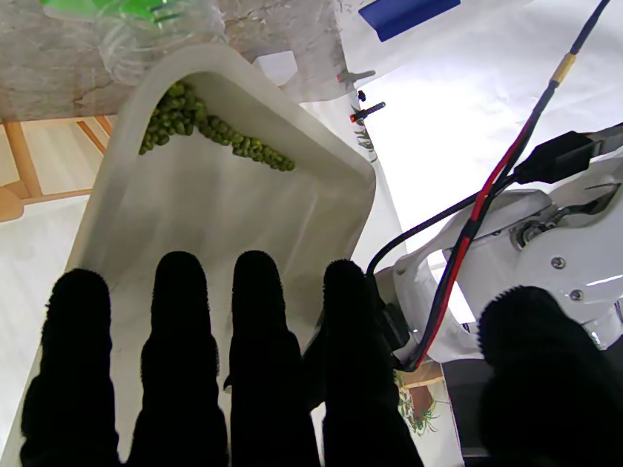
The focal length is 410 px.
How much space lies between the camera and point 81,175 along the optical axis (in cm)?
51.2

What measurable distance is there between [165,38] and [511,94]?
174.7cm

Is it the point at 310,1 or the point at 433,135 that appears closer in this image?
the point at 310,1

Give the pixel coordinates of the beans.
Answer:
(210, 127)

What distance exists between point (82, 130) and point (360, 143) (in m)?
0.717

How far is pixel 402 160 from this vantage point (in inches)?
68.64

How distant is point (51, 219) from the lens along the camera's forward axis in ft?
1.523

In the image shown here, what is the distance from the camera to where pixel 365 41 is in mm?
674

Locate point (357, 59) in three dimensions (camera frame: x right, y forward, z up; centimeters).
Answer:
(8.6, 76.5, 32.7)

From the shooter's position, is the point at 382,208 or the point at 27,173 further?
the point at 382,208

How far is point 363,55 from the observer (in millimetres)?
754

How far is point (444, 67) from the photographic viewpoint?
1604 millimetres

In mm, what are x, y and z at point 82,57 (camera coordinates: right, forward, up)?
(-231, 390, 178)

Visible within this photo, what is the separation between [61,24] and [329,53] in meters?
0.441

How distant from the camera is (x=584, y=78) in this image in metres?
1.538

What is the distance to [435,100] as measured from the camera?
5.413 ft

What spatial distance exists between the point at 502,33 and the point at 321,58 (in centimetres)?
119.7

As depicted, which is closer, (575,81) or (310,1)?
(310,1)
